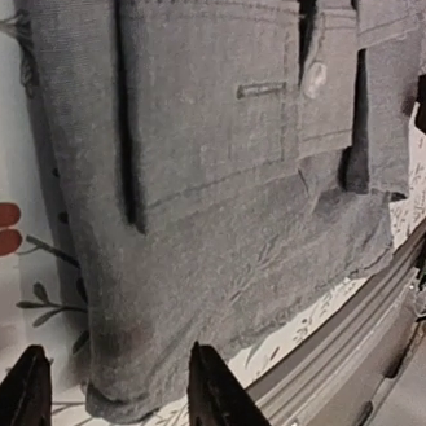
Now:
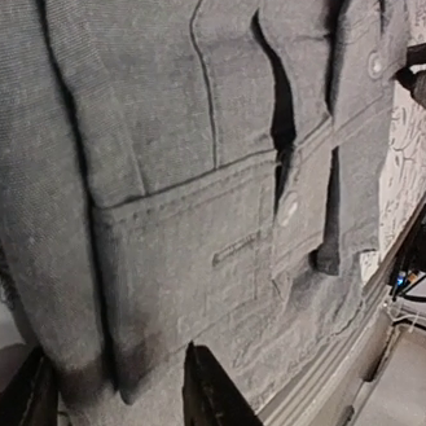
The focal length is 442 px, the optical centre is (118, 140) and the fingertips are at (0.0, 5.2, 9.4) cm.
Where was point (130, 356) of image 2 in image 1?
[149, 168]
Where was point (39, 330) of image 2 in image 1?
[53, 103]
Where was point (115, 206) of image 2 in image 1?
out of view
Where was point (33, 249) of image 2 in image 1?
[58, 1]
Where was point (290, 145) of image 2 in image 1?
[313, 6]
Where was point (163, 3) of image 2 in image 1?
out of view
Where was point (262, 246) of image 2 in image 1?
[288, 101]
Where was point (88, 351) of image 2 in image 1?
[101, 141]
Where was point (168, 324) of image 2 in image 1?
[191, 147]
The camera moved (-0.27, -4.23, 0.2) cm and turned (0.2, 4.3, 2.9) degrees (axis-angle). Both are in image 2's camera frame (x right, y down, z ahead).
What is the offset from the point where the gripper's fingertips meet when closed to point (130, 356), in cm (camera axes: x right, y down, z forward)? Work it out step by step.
Match in image 1: (149, 168)
Lens distortion: too large to triangulate
Depth ~ 9.2 cm
Right of the camera ~ 0.3 cm
Down from the camera ~ 4.9 cm
From the fingertips = (right, down, depth) - fingertips = (0.3, 4.9, 9.2) - (0.0, 5.2, 9.4) = (0.3, -0.3, -0.2) cm
Would the fingertips close on that exact spot? yes
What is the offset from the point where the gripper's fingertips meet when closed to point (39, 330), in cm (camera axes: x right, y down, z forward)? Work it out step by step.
Match in image 1: (53, 103)
Lens distortion: noticeable, but triangulation still works here
Corrected for the turn = (53, 103) rotated by (-0.2, -4.3, -2.9) degrees = (17, 108)
Disparity in y = 108 - 330 = -222 px
Pixels from centre = 108 - 140 = -32 px
Depth = (focal length * move down - pixels from centre * move ahead) / disparity = (442 * (-4.23) - (-32) * 0.2) / (-222) = (-1869.66 - (-6.4)) / (-222) = -1863.26 / (-222) = 8.4 cm
Right of the camera ~ -1.6 cm
Down from the camera ~ 3.9 cm
From the fingertips = (right, down, depth) - fingertips = (-1.6, 3.9, 8.4) - (0.0, 5.2, 9.4) = (-1.6, -1.3, -1.0) cm
Would the fingertips close on that exact spot? maybe
